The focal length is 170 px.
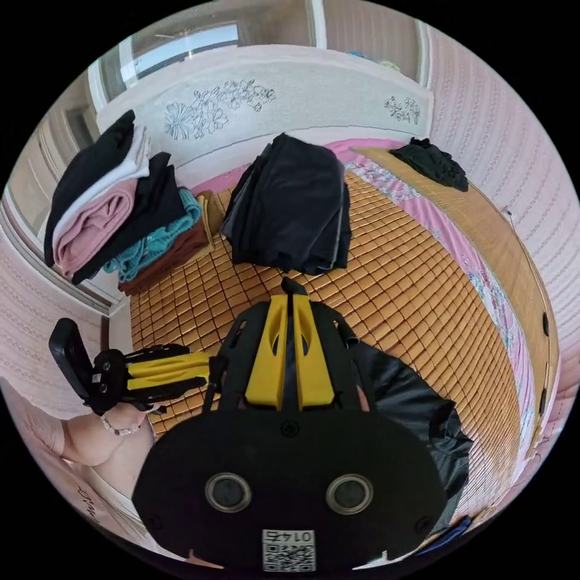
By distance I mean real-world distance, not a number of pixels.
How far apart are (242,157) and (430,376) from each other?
1.138 m

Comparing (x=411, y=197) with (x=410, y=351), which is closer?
(x=410, y=351)

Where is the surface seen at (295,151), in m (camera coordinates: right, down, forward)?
(0.015, -0.405, 0.375)

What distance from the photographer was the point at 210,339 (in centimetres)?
35.8

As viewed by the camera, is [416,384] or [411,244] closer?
[416,384]

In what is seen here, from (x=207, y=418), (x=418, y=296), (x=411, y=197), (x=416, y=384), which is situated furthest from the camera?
(x=411, y=197)

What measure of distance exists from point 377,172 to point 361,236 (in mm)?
501

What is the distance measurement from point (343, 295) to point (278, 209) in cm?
25.6

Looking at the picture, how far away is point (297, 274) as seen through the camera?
15.92 inches

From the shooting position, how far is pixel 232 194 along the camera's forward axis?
47.1cm

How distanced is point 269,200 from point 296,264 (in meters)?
0.178

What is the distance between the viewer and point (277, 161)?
0.370 m

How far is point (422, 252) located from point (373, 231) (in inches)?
6.77

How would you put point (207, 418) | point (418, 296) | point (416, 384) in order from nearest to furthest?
1. point (207, 418)
2. point (416, 384)
3. point (418, 296)

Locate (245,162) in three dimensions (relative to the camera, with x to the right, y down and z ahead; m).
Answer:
(-0.235, -0.697, 0.704)

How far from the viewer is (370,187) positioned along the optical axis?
1.845 feet

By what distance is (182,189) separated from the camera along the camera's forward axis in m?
0.340

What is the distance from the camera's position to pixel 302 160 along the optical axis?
38.0 cm

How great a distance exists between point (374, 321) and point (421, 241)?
1.140 ft

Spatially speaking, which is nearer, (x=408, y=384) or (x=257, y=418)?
(x=257, y=418)

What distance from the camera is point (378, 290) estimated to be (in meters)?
0.380

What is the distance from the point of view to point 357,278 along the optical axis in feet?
1.304

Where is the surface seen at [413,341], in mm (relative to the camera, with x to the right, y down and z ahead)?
(288, 108, 323)
